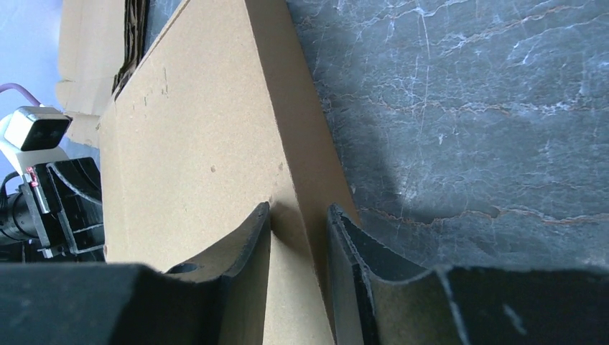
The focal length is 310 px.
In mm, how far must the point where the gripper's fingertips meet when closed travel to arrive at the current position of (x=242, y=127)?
54

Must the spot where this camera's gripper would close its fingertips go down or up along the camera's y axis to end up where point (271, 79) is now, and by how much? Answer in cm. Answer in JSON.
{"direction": "up", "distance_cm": 6.5}

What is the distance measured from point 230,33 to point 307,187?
0.103 metres

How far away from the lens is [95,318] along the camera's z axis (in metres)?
0.031

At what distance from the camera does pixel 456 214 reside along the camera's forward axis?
0.152 m

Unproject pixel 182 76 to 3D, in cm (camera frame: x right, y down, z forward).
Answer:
(-8.2, -6.6, 21.0)

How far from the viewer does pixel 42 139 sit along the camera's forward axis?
13.00 inches

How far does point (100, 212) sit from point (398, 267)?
35.6cm

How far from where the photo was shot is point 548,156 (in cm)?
13.0

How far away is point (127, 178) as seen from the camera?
0.268 metres

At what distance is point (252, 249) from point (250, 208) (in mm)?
67

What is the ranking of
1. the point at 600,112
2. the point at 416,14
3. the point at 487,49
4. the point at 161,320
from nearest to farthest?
the point at 161,320 → the point at 600,112 → the point at 487,49 → the point at 416,14

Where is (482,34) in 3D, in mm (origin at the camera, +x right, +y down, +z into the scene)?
(87, -67, 149)

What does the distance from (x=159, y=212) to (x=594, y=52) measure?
254mm

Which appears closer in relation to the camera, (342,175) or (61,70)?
(342,175)

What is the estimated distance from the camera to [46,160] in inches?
13.34

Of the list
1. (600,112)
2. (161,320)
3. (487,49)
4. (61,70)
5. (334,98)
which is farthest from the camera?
(61,70)

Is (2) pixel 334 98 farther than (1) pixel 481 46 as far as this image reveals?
Yes

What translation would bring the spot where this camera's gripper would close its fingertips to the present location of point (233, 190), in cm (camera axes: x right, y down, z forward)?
(-3.6, -0.8, 1.7)

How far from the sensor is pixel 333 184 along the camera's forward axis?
161mm

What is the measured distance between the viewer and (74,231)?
323 mm

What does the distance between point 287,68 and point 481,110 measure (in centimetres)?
10.3

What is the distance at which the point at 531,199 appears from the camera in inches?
5.21

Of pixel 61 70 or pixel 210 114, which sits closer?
pixel 210 114

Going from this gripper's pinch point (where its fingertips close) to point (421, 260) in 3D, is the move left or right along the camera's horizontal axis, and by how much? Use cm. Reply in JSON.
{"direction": "right", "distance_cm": 6.3}

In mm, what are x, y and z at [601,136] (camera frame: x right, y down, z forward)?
(116, -15, 120)
